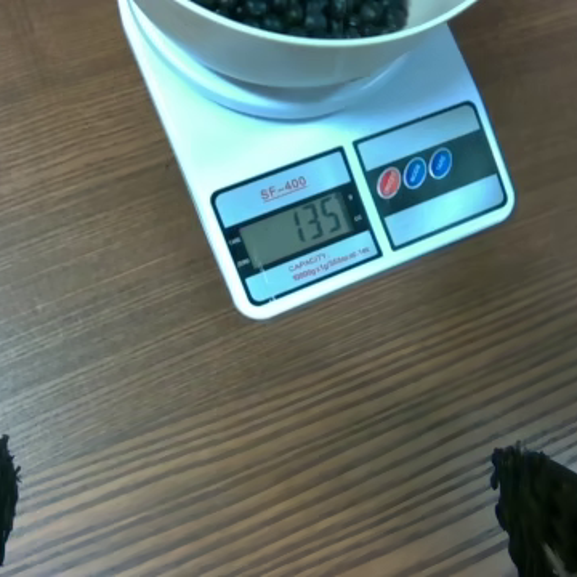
Centering the tool tip on the scale near x=398, y=209 calls for a sideways translation of 6.2 centimeters right.
Projected onto the approach axis, the distance from the fingertips to the scale near x=398, y=209 comes to 17.1 centimeters.
